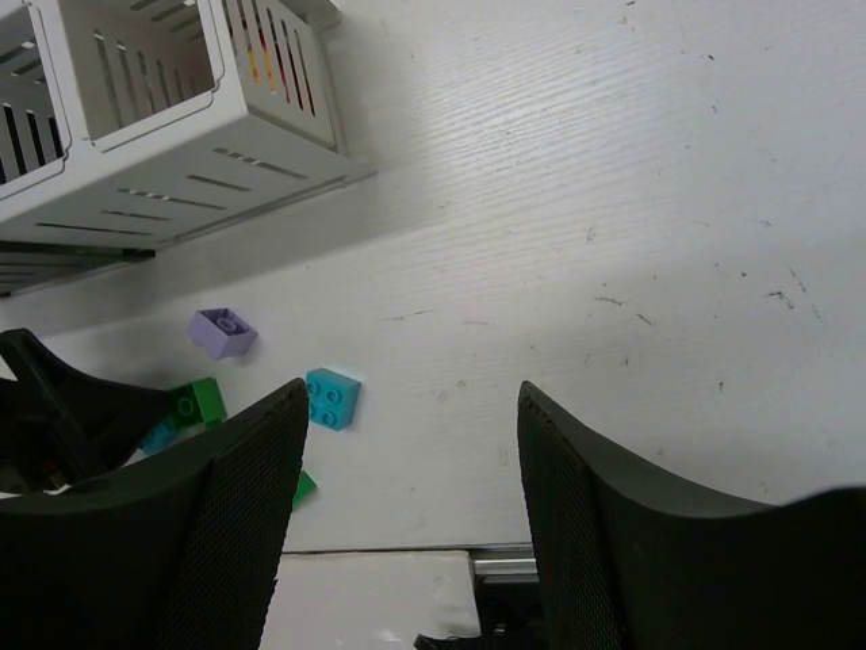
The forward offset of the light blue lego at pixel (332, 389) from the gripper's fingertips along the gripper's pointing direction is 108 millimetres.
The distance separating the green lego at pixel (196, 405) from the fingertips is 294 millimetres.
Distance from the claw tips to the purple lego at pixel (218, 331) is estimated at 249 millimetres.
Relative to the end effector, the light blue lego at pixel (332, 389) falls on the left.
